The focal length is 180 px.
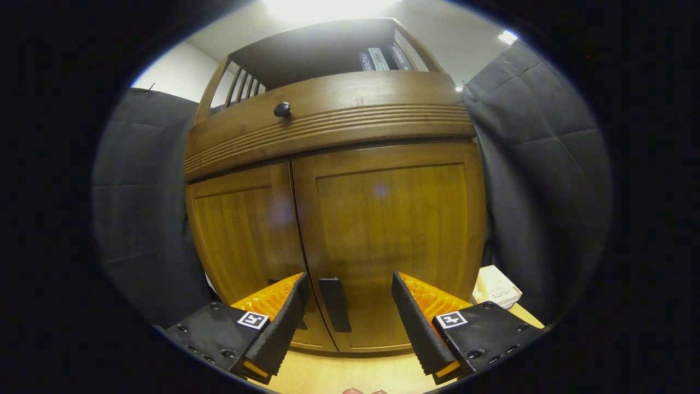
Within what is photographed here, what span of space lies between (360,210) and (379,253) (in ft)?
0.233

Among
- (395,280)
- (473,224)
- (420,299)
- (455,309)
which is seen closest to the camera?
(455,309)

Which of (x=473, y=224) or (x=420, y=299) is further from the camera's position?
(x=473, y=224)

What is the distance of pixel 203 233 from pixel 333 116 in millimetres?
323

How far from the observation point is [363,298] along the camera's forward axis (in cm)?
23.6

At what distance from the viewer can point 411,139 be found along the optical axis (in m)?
0.213

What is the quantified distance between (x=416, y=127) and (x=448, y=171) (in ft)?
0.259

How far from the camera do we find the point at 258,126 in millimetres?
218

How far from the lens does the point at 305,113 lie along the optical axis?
0.214 meters

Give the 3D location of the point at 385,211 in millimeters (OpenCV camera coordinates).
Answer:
(43, 14, 217)

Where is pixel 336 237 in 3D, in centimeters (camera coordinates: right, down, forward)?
(-2.0, 5.3, 22.6)

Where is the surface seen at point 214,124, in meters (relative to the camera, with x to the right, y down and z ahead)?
(-0.253, -0.162, 0.220)

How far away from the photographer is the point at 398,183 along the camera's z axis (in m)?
0.212

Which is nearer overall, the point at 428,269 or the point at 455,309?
the point at 455,309

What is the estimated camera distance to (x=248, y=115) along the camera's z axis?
0.218 m

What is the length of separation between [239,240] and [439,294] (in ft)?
0.912

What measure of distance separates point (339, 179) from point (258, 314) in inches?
7.24

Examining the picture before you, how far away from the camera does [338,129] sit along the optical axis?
0.214m

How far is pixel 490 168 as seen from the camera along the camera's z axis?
748 millimetres

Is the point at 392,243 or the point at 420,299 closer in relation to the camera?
the point at 420,299

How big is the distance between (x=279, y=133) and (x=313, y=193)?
11.1cm

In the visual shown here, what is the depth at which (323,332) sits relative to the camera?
0.253 meters

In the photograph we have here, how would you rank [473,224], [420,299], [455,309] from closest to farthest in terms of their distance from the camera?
[455,309], [420,299], [473,224]
